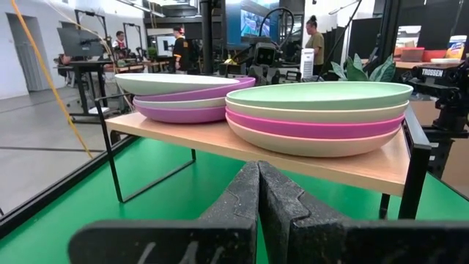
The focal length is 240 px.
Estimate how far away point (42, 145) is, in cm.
300.1
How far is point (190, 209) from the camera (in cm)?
39.6
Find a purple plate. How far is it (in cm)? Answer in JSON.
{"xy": [212, 92], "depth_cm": 31.5}
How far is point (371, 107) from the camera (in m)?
0.193
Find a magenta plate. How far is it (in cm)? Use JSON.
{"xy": [298, 129], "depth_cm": 20.1}
